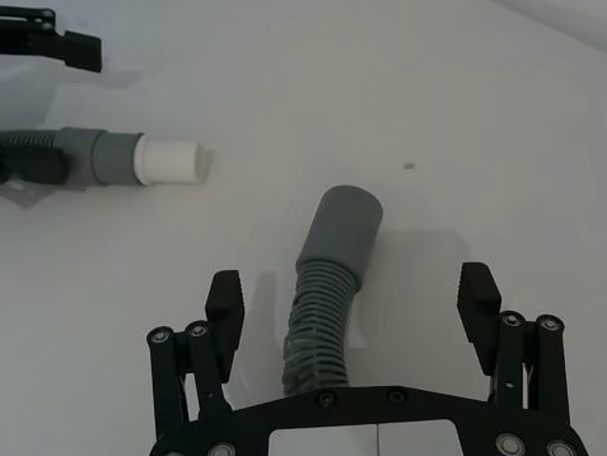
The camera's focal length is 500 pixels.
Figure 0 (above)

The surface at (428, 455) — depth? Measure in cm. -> That's 10.1 cm.
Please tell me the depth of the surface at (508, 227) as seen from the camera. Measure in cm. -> The camera is 20.8 cm from the surface at (508, 227).
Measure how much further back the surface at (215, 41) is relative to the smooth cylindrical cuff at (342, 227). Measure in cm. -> Something like 12.2 cm.
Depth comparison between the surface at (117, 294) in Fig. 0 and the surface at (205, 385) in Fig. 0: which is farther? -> Looks like the surface at (117, 294) in Fig. 0.
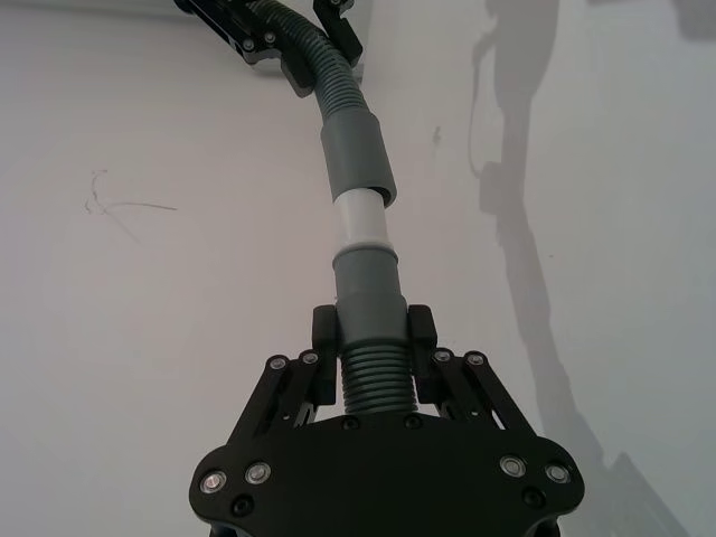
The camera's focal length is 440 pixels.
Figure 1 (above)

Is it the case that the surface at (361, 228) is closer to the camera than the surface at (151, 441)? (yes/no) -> yes
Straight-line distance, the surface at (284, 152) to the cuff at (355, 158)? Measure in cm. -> roughly 49.4 cm
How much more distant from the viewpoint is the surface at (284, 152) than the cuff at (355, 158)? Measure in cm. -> 46.5 cm farther.
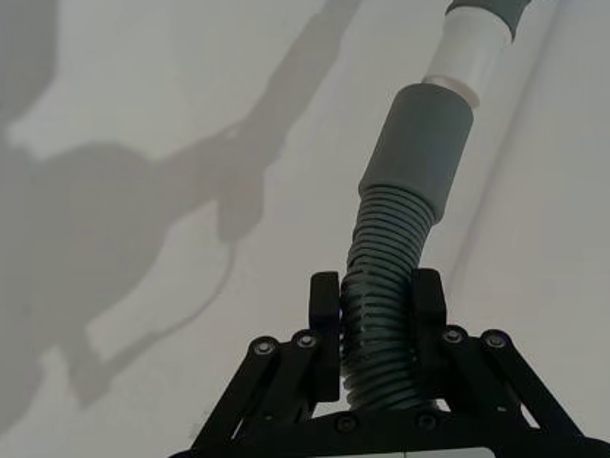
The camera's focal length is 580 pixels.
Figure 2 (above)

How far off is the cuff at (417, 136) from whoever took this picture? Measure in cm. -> 17.3 cm, roughly.
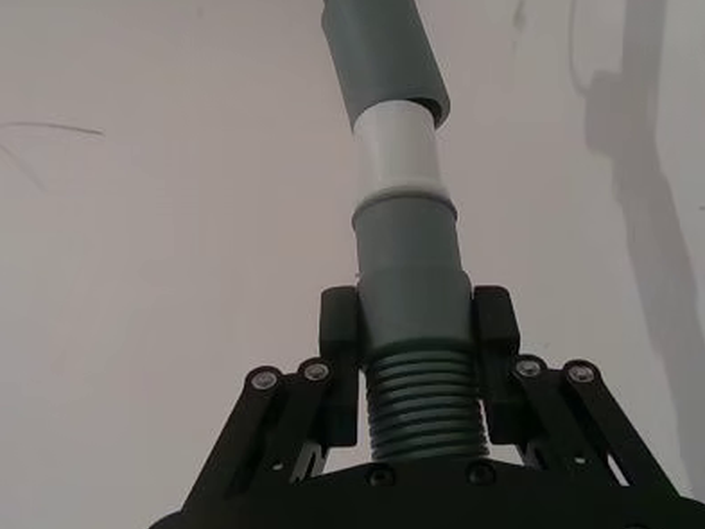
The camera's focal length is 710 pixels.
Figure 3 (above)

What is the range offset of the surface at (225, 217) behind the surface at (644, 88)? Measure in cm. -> 41.6 cm farther.
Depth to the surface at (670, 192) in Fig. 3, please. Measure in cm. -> Maybe 18.0 cm.
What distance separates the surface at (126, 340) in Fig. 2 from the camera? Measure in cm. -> It's about 22.2 cm away.
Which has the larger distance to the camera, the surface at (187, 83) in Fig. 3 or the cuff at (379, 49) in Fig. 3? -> The farther one is the surface at (187, 83) in Fig. 3.
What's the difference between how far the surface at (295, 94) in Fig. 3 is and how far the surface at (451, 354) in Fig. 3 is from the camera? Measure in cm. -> That's about 49.7 cm.
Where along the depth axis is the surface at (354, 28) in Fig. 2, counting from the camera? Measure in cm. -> It's roughly 25.0 cm from the lens.
